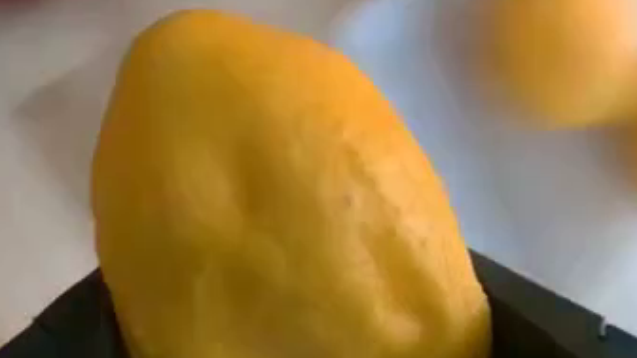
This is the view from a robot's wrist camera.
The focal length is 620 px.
Say the depth of the spot at (181, 38). (in cm) approximately 8.2 cm
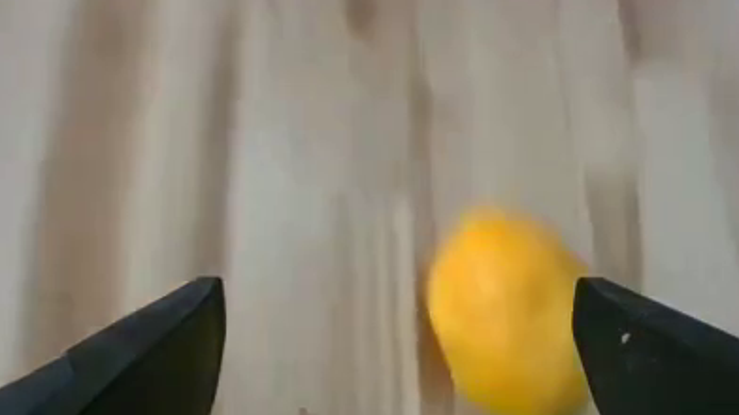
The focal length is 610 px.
Say the depth of the spot at (134, 253). (in cm) approximately 28.1 cm
